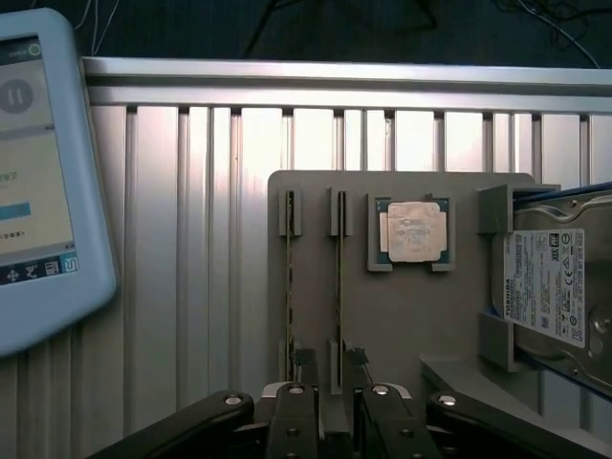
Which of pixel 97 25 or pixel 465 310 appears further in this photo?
pixel 97 25

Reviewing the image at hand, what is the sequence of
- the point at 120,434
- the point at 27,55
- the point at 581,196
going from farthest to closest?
the point at 120,434, the point at 27,55, the point at 581,196

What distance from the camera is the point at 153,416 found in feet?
0.922

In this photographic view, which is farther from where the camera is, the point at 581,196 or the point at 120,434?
the point at 120,434

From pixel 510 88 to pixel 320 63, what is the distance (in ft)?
0.504

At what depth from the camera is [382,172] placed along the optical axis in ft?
0.938

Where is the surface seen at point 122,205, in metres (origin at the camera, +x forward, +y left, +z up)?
(0.284, 0.138, 0.022)

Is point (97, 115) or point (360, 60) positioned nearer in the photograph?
point (97, 115)

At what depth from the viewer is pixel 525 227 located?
0.787ft

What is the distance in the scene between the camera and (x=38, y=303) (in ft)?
0.805

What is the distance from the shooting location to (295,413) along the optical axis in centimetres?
9.3

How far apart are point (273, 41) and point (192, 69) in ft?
3.097

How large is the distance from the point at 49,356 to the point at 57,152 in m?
0.152

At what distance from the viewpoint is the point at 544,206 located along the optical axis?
0.226 metres

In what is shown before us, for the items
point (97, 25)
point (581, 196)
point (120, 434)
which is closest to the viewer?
point (581, 196)

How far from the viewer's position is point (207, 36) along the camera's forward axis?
1.119 m

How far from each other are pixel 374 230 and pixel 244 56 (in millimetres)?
1000

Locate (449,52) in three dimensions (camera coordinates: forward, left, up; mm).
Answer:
(1142, -444, 558)

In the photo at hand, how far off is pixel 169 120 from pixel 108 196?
0.074m

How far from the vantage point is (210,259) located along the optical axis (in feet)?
0.938

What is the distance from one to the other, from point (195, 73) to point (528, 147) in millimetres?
269

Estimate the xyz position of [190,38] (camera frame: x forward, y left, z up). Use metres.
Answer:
(1.117, 0.341, 0.585)

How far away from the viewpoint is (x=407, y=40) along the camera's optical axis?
1.138m
